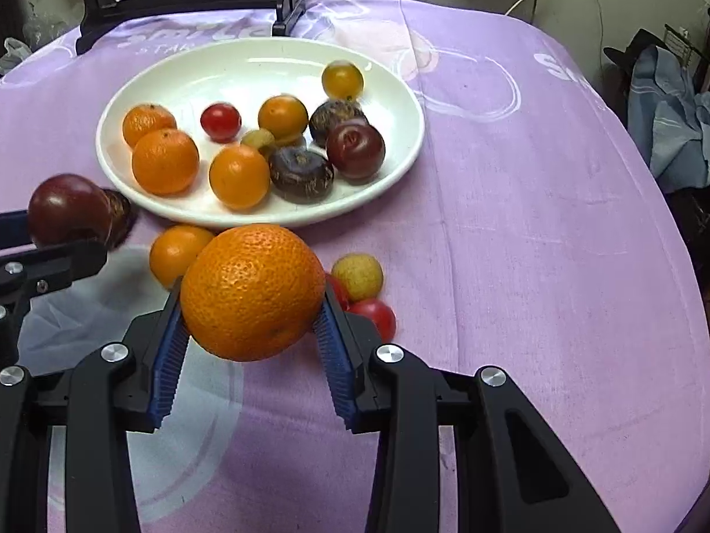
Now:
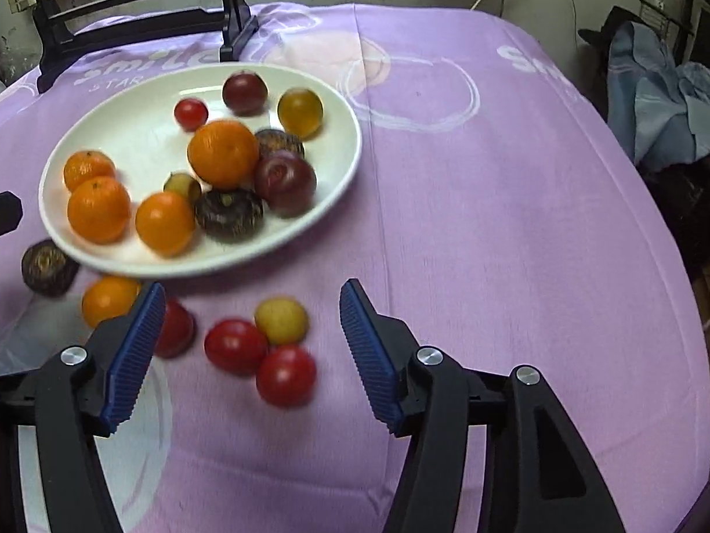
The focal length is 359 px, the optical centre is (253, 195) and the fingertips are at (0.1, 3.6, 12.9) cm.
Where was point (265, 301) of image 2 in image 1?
[343, 257]
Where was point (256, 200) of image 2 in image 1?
[328, 164]
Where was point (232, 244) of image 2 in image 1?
[303, 204]
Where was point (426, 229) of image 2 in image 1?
[479, 205]
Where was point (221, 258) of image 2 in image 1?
[295, 214]
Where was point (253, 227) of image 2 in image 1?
[325, 189]
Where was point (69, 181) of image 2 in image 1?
[129, 133]
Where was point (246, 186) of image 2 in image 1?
[317, 150]
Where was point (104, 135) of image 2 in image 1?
[161, 94]
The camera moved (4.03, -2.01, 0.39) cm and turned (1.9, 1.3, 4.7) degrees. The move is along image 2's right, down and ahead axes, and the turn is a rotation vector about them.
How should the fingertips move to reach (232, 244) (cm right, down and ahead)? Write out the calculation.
In image 1: (303, 204)
Lens distortion: small
Corrected for the turn = (303, 204) rotated by (-1.9, -1.3, -4.7) degrees = (296, 212)
Shift in x = 296 - 232 = 64 px
Pixels from centre = 296 - 253 = 43 px
Depth = (focal length · move right - pixels from centre · move ahead) / shift = (359 · 4.03 - 43 · 0.39) / 64 = (1446.77 - 16.77) / 64 = 1430 / 64 = 22.3 cm
Right of the camera = (x - centre x) · depth / focal length = (232 - 253) · 22.3 / 359 = -1.3 cm
Down from the camera = (y - centre y) · depth / focal length = (244 - 195) · 22.3 / 359 = 3.0 cm
From the fingertips = (right, down, depth) - fingertips = (-1.3, 3.0, 22.3) - (0.1, 3.6, 12.9) = (-1.4, -0.6, 9.4) cm
Would closing now pinch that exact spot? no
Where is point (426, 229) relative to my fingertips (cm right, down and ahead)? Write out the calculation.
In image 1: (479, 205)
Lens distortion: too large to triangulate
Estimated depth ≈ 20.7 cm
Right of the camera ≈ 10.9 cm
Down from the camera ≈ 2.1 cm
From the fingertips = (right, down, depth) - fingertips = (10.9, 2.1, 20.7) - (0.1, 3.6, 12.9) = (10.8, -1.5, 7.8) cm
Would closing now pinch that exact spot? no
